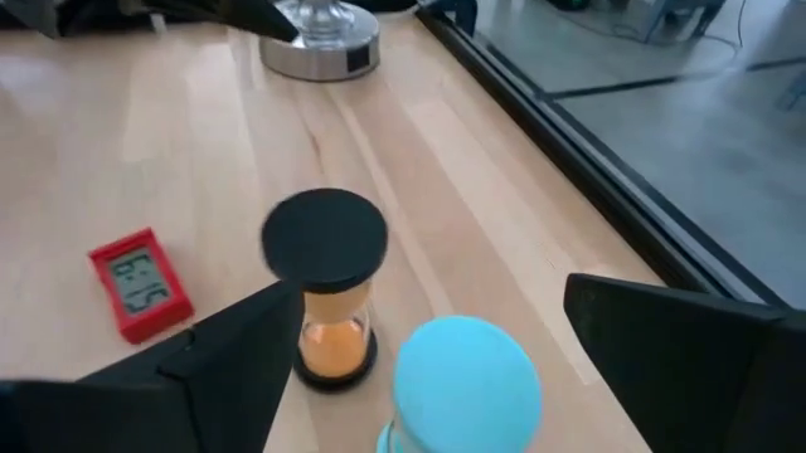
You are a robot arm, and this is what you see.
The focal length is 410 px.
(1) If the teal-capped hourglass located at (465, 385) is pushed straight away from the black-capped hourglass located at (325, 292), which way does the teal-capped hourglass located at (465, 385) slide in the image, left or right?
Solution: Right.
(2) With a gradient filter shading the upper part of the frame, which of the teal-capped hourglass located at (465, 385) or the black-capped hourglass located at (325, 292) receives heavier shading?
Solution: The black-capped hourglass.
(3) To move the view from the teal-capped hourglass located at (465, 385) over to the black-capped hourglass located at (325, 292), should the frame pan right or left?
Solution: Left.
